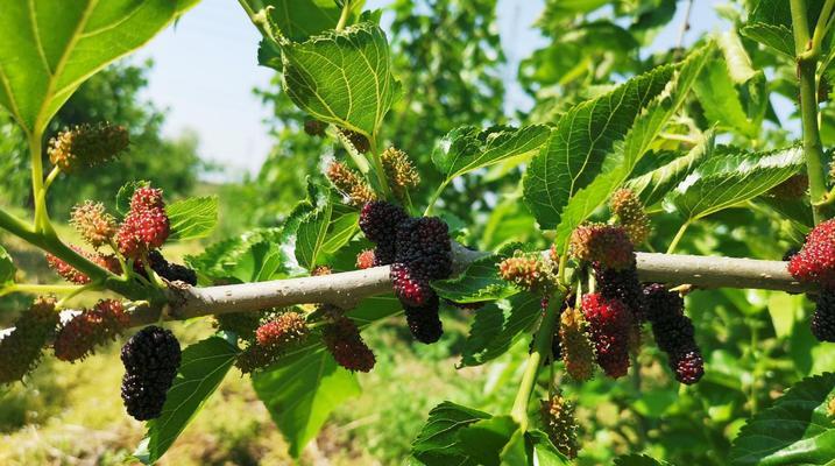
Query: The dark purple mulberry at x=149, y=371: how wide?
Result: about 1.4 centimetres
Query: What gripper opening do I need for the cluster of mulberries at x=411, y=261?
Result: about 2.4 centimetres
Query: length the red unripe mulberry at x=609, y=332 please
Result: about 2.2 centimetres
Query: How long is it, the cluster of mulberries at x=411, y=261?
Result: about 4.0 centimetres
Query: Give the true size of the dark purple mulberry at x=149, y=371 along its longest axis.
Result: about 2.4 centimetres
